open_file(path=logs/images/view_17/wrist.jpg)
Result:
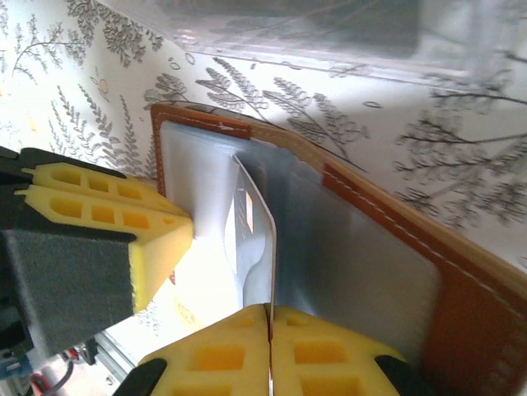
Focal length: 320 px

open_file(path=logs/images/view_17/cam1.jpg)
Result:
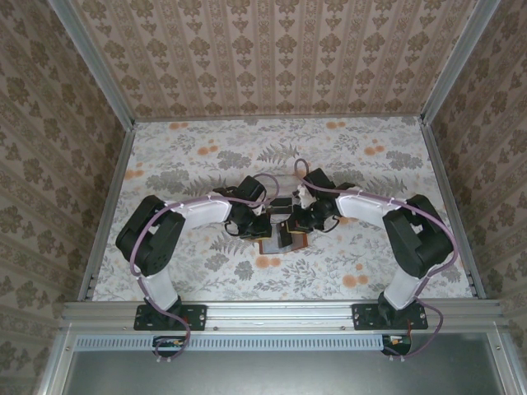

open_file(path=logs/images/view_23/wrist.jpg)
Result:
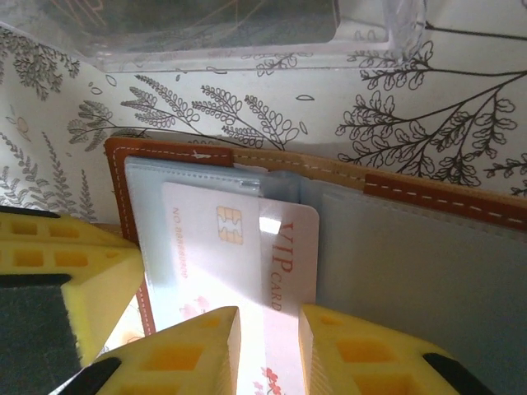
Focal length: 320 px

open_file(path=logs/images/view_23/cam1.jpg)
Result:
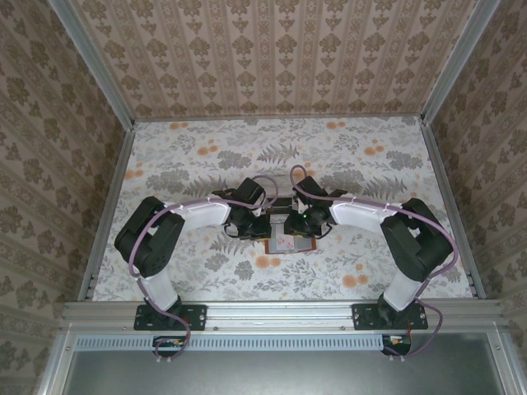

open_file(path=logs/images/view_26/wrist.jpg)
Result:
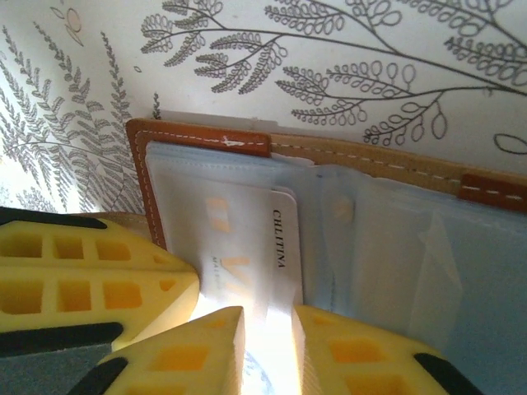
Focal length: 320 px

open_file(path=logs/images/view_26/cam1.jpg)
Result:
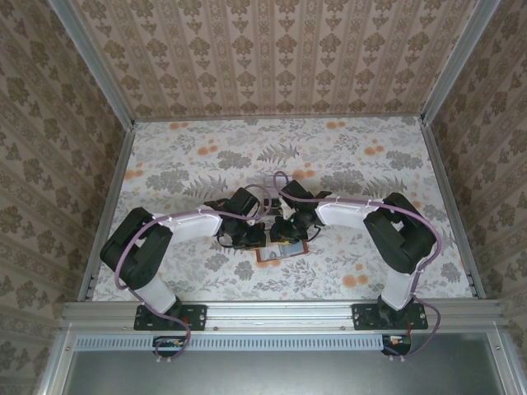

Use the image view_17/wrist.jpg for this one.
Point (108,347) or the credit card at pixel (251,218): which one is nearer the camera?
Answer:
The credit card at pixel (251,218).
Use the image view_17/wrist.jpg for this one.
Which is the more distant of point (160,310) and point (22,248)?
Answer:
Point (160,310).
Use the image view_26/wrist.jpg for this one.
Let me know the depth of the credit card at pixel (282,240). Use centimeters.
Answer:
Roughly 8.3 cm.
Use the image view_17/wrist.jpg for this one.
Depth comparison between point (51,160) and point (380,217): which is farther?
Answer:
Point (51,160).
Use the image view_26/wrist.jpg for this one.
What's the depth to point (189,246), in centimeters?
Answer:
Roughly 10.9 cm.
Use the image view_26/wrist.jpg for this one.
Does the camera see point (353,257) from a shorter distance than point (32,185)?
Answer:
Yep.
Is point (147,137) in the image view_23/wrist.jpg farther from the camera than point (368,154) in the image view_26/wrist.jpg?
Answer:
Yep.
